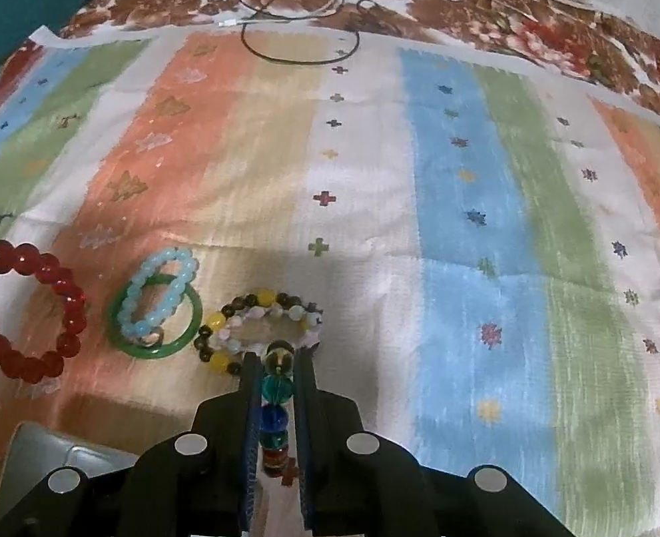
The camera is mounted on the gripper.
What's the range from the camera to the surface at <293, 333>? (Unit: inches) 11.3
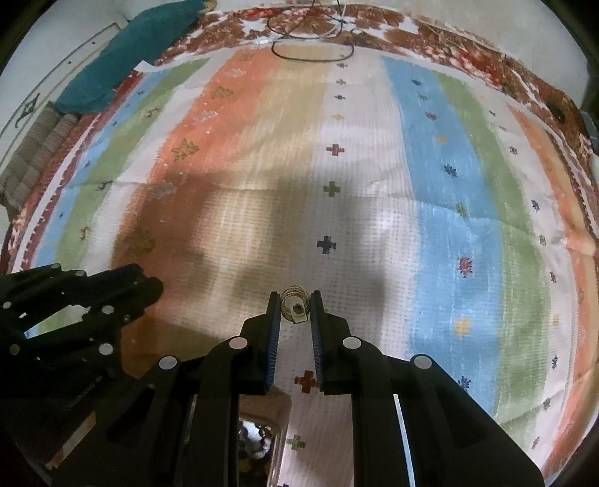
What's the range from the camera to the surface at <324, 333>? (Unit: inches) 3.4
